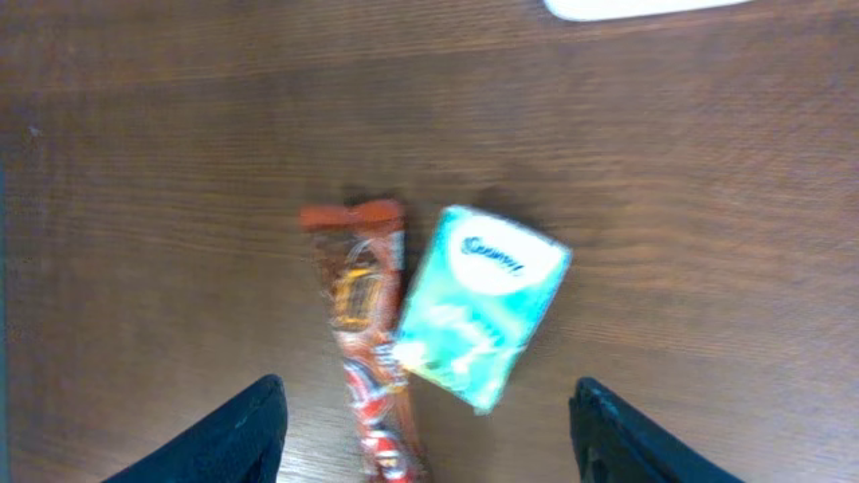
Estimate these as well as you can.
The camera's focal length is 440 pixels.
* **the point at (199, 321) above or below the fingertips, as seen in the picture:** above
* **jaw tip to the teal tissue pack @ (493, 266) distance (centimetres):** 9.0
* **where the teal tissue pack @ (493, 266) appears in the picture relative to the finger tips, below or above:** above
